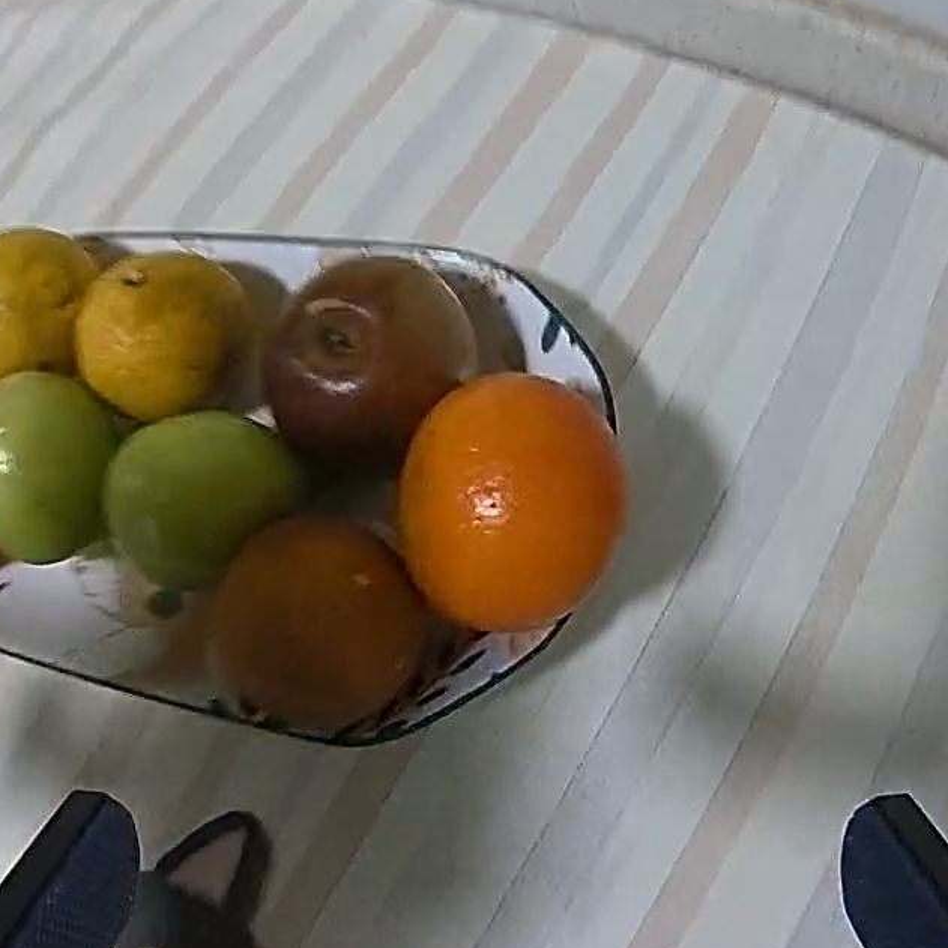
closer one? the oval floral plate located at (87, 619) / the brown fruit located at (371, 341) brown fruit
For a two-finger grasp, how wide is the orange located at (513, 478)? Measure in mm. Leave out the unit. 55
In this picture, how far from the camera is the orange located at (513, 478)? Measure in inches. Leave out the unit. 8.4
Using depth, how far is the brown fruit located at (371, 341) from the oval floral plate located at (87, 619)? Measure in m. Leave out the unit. 0.136
